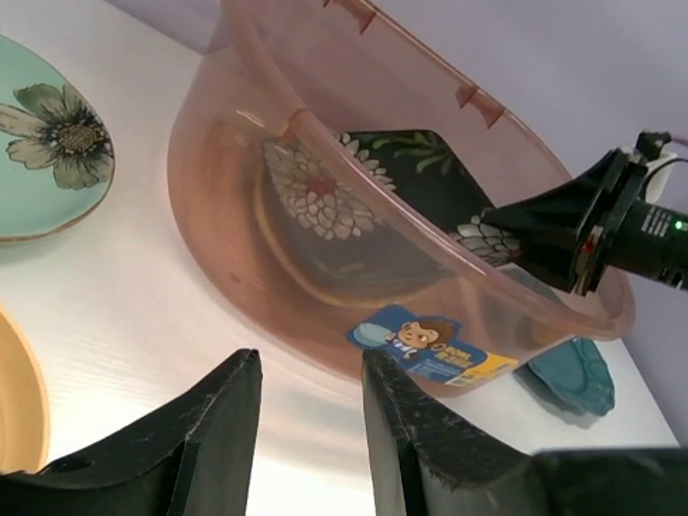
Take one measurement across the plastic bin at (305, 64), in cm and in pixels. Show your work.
Real size ~ 29.9 cm
Edge pixels: (198, 73), (550, 346)
Size in the image = sqrt((550 - 198)**2 + (346 - 73)**2) = 445 px
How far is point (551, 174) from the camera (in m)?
0.586
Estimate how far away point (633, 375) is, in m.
0.812
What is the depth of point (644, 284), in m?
0.892
